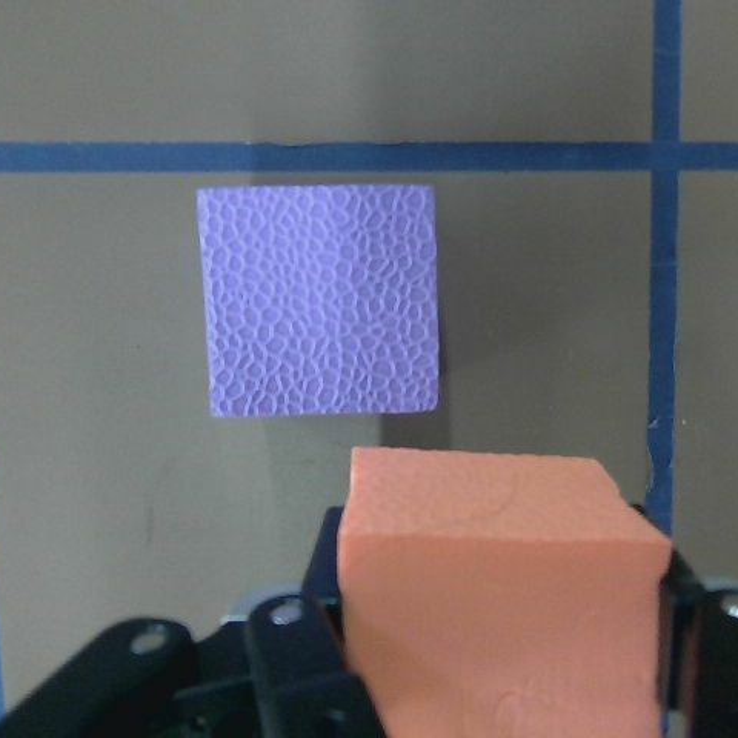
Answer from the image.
Tell me the width of the purple block at column 320, row 275 in the real world. No need to be exact.
about 6 cm

